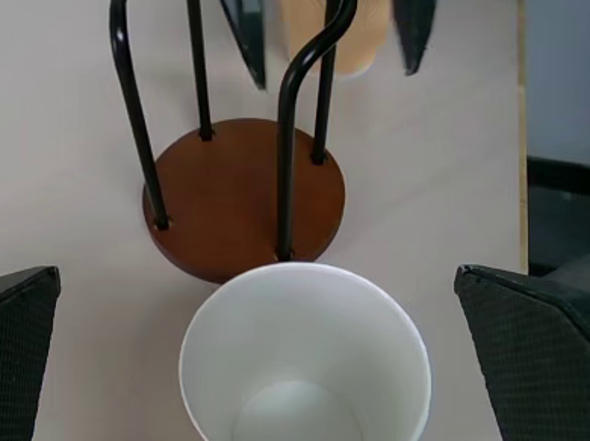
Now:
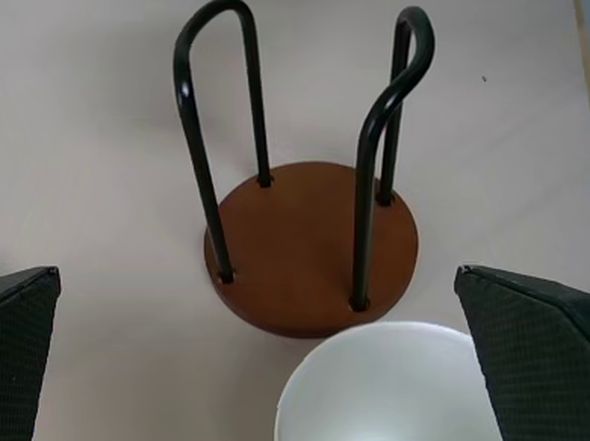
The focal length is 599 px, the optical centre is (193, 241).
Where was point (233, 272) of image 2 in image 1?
[168, 220]
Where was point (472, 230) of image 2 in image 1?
[396, 191]
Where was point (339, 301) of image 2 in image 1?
[266, 251]
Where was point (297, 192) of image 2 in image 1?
[235, 147]
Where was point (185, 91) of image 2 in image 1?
[120, 36]
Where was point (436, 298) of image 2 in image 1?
[359, 252]
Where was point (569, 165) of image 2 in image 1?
[491, 136]
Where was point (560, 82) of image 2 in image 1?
[493, 57]
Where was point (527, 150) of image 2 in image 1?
[455, 119]
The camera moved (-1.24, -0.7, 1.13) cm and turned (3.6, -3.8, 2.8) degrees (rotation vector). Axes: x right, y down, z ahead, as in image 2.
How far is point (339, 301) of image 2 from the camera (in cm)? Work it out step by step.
Match in image 1: (266, 251)
Lens distortion: small
Corrected for the turn = (266, 251) rotated by (-3.6, 3.8, -2.8) degrees = (308, 284)
Disparity in x = 308 - 339 = -31 px
Pixels from centre = 308 - 193 = 115 px
Depth = (focal length × move right - pixels from centre × move ahead) / disparity = (599 × (-1.24) - 115 × 1.13) / (-31) = (-742.76 - 129.95) / (-31) = -872.71 / (-31) = 28.2 cm
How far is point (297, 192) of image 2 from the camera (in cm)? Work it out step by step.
Match in image 1: (235, 147)
Lens distortion: small
Corrected for the turn = (235, 147) rotated by (-3.6, 3.8, -2.8) degrees = (271, 182)
Disparity in x = 271 - 297 = -26 px
Pixels from centre = 271 - 193 = 78 px
Depth = (focal length × move right - pixels from centre × move ahead) / disparity = (599 × (-1.24) - 78 × 1.13) / (-26) = (-742.76 - 88.14) / (-26) = -830.9 / (-26) = 32.0 cm
